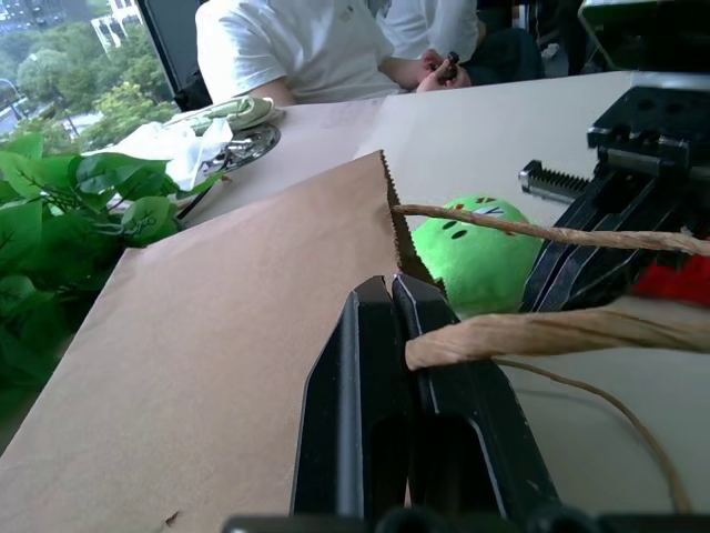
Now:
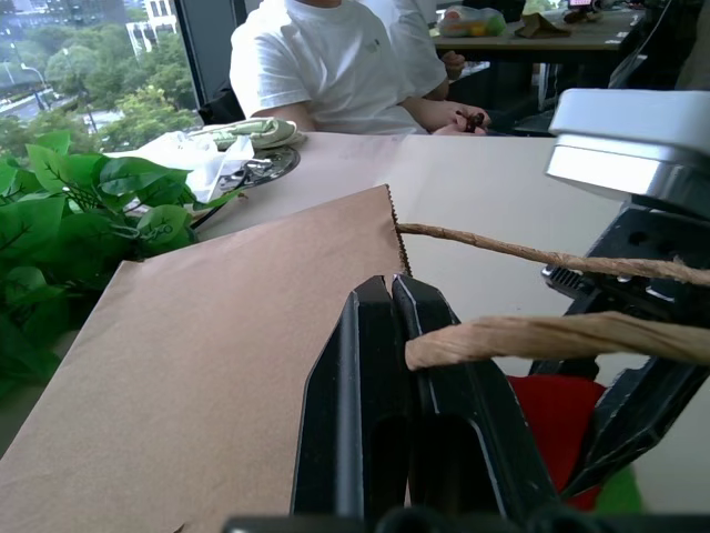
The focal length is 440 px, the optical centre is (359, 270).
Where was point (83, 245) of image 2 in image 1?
[69, 248]
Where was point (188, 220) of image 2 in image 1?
[172, 210]
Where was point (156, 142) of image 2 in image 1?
[133, 135]
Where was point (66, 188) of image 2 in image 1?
[43, 192]
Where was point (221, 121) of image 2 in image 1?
[197, 106]
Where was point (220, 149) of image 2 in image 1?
[197, 135]
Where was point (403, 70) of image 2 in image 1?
[377, 30]
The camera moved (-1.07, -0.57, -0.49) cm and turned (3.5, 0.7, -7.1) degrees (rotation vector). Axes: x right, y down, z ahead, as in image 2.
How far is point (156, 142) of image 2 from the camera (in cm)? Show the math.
In image 1: (133, 135)
Lens distortion: small
With the camera's turn undone = (133, 135) rotated by (-3.5, -0.7, 7.1) degrees = (147, 136)
Parallax in x = 147 - 156 = -9 px, too small to triangulate
Depth by eye: about 66.4 cm
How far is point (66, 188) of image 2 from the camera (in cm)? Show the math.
In image 1: (43, 192)
Lens distortion: too large to triangulate
Depth by eye: about 36.3 cm
